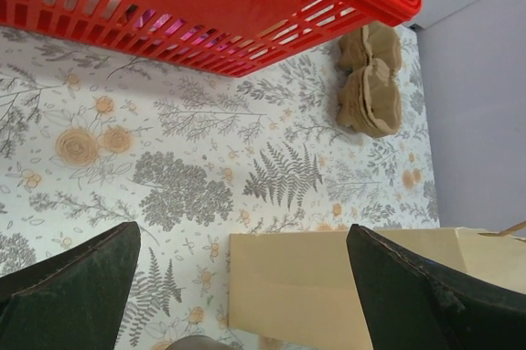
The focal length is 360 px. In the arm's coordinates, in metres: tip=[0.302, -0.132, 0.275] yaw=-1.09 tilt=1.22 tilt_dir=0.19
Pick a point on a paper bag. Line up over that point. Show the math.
Paper bag: at (294, 294)
Spot straight below the gripper: (82, 256)
Offset right in the picture ~ 0.174 m
Offset up in the picture ~ -0.034 m
Picture right, in the arm's axes = (cos(yaw), sin(yaw)) = (cos(-1.09), sin(-1.09)) = (0.462, -0.887)
Picture up, in the arm's axes = (-sin(yaw), cos(yaw)) = (0.887, 0.462)
Move = offset right * picture right + offset up * picture up = 0.174 * (0.462, -0.887) + (-0.034) * (0.887, 0.462) = (0.050, -0.170) m
New position = tip + move = (0.302, -0.132) + (0.050, -0.170) = (0.352, -0.302) m
Distance to move = sqrt(0.050**2 + (-0.170)**2) = 0.177 m
Already lined up (within 0.02 m)? 0.177 >= 0.02, so no
